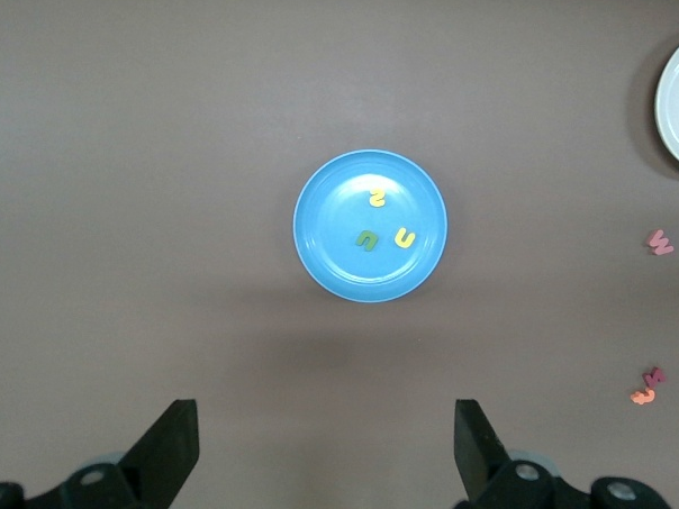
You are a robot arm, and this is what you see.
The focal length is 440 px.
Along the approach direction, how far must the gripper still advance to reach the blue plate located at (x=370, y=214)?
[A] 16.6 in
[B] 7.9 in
A
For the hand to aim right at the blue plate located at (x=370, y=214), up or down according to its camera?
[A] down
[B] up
B
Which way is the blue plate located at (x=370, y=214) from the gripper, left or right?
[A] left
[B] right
B
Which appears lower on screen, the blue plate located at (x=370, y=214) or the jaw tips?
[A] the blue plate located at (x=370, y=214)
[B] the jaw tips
B
